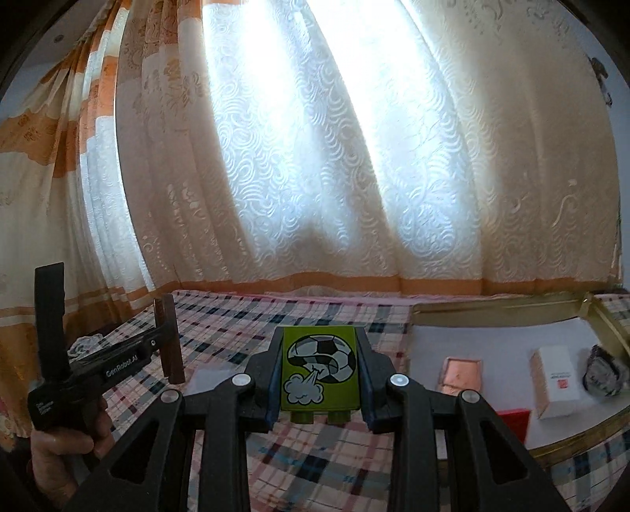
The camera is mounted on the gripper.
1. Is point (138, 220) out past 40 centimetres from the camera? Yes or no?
yes
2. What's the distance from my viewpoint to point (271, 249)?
roughly 45 centimetres
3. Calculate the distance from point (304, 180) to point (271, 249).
roughly 14 centimetres
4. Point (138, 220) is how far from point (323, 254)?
roughly 55 centimetres
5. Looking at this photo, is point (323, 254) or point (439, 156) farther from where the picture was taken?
point (323, 254)
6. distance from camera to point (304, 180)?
roughly 40 centimetres
